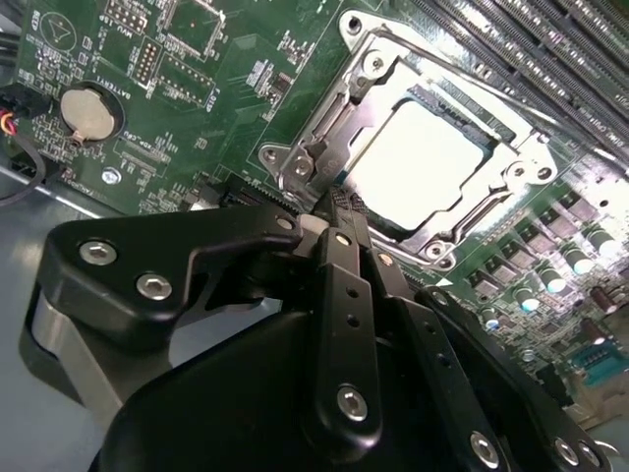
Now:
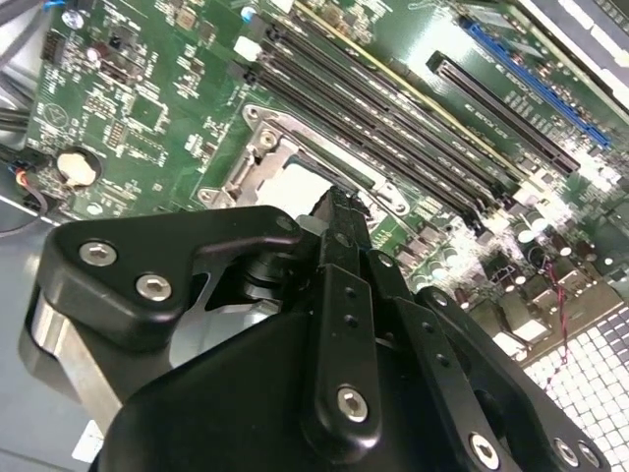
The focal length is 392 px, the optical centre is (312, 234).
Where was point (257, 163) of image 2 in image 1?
[355, 103]
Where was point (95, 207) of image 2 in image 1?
[112, 174]
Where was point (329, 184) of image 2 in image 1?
[456, 135]
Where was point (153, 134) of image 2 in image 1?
[202, 60]
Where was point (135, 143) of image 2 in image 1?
[173, 75]
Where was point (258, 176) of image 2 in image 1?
[355, 122]
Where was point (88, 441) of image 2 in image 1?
out of view
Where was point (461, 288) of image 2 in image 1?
[601, 287]
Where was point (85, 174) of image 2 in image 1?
[99, 123]
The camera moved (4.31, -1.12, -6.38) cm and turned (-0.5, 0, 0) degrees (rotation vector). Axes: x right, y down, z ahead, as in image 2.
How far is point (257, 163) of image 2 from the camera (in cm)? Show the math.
Same point in image 1: (355, 103)
Lens distortion: small
With the camera's turn undone = (355, 103) rotated by (0.5, 0, 0) degrees = (355, 99)
Parallax in x = 355 - 257 = 98 px
Pixels from centre = 355 - 312 = 43 px
Depth = (focal length * move right - pixels from centre * move ahead) / parallax = (392 * 4.31 - 43 * (-6.38)) / 98 = (1689.52 - (-274.34)) / 98 = 1963.86 / 98 = 20.0 cm
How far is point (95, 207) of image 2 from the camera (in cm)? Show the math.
Same point in image 1: (112, 174)
Lens distortion: small
With the camera's turn undone = (112, 174) rotated by (0.5, 0, 0) degrees = (112, 170)
Parallax in y = 170 - 207 = -37 px
Pixels from centre = 170 - 234 = -64 px
Depth = (focal length * move down - pixels from centre * move ahead) / parallax = (392 * (-1.12) - (-64) * (-6.38)) / (-37) = (-439.04 - 408.32) / (-37) = -847.36 / (-37) = 22.9 cm
